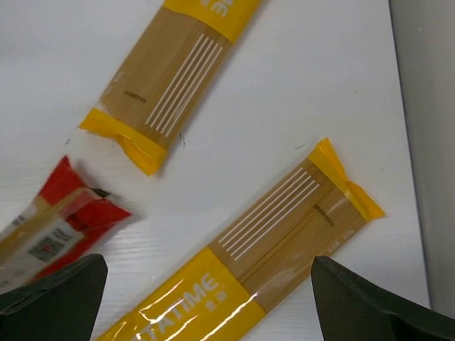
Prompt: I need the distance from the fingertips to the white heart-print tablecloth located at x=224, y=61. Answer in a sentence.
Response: I don't see any white heart-print tablecloth in this image.

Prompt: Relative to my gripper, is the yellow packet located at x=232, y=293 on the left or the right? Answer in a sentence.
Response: Pretty sure it's right.

